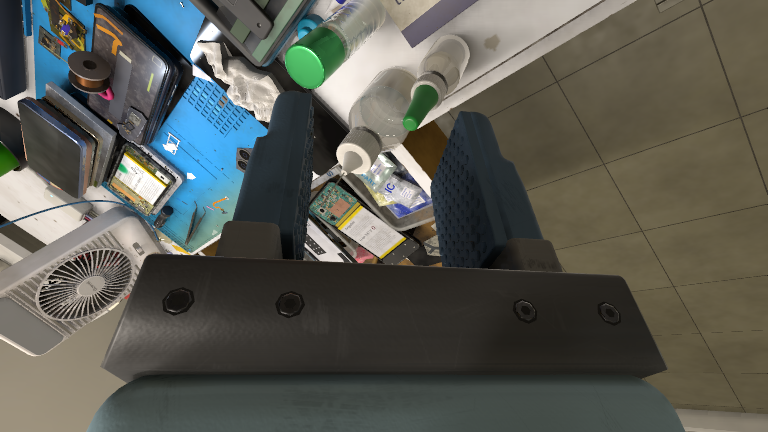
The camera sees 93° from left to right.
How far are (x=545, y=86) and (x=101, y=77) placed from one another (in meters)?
0.972

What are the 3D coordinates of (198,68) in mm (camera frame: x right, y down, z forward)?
(-176, -140, 344)

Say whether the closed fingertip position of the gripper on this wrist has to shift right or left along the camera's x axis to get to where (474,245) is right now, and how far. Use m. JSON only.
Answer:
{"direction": "right", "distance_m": 0.026}

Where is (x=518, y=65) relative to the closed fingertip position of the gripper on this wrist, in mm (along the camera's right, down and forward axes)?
(101, -86, 139)

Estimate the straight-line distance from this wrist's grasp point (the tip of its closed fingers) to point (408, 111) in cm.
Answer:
7.8

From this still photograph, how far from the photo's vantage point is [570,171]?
112.8 centimetres

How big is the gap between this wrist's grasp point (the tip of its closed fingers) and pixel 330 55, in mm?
95

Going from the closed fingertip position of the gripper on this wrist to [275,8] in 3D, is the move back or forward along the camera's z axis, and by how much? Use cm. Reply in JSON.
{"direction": "forward", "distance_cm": 13.1}

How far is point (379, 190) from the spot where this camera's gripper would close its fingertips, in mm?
314

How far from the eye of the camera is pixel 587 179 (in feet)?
3.695

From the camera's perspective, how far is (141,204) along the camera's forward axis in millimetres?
569

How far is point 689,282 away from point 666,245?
0.662ft

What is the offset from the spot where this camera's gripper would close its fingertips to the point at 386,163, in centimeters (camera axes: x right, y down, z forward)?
(0.5, -3.4, 27.8)

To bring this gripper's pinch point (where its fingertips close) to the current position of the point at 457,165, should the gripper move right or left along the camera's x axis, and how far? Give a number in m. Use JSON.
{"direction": "right", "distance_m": 0.025}

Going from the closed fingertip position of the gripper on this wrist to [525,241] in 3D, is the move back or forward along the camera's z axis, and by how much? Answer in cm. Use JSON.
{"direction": "back", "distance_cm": 4.3}

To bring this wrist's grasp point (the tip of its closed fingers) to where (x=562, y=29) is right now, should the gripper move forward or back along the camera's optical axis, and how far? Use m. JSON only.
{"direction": "forward", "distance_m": 0.113}

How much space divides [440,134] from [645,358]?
1.239 feet

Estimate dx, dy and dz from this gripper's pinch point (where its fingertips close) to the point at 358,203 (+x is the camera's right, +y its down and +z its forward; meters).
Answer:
(-0.033, 0.008, 0.369)

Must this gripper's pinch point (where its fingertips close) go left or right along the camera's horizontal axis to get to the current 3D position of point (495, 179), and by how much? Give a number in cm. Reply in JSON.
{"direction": "right", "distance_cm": 3.2}

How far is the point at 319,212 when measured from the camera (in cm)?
52.2
